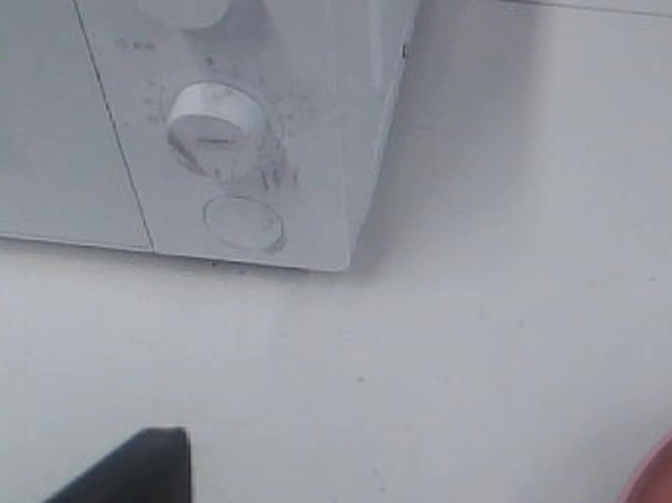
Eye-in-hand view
If this photo were flipped top to bottom, which half would the timer knob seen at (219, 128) appear in, left or right?
Answer:
left
Which half of the photo would you search to find the timer knob, right or left?
Answer:
left
